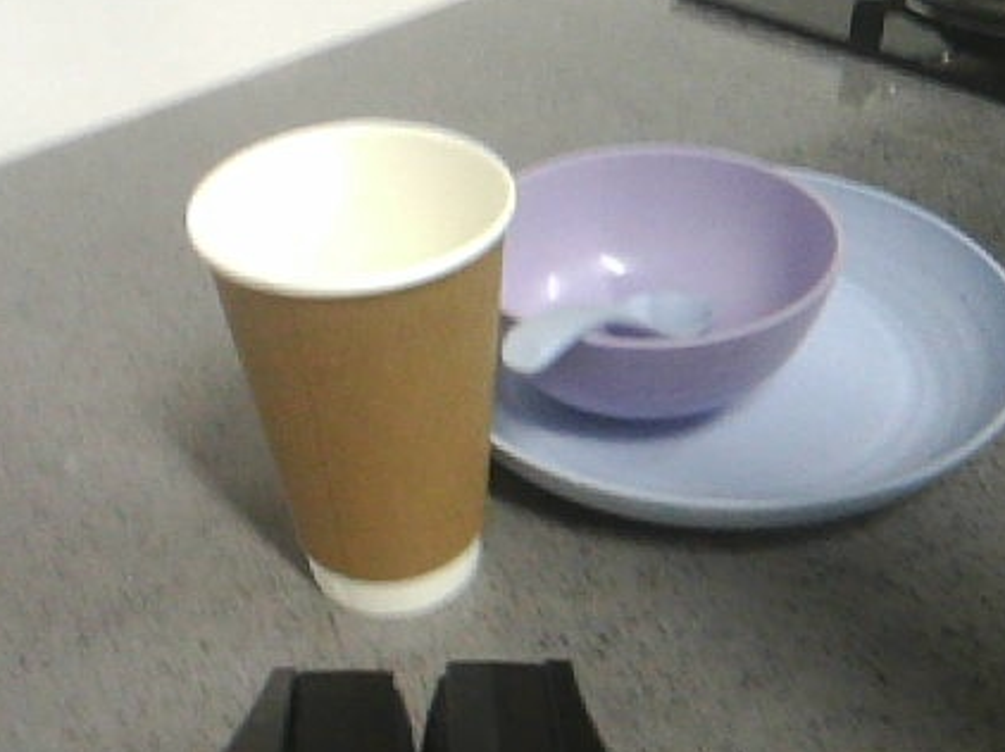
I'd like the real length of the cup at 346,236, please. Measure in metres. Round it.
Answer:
It comes to about 0.15 metres.
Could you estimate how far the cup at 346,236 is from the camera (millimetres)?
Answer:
Roughly 362 millimetres.
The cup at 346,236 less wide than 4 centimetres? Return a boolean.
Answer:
false
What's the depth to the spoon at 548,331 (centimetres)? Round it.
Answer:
I'd say 36 centimetres.
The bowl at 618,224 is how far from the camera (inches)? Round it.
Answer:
Estimated at 19 inches.
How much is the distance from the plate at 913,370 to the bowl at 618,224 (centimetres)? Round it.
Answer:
13 centimetres or so.
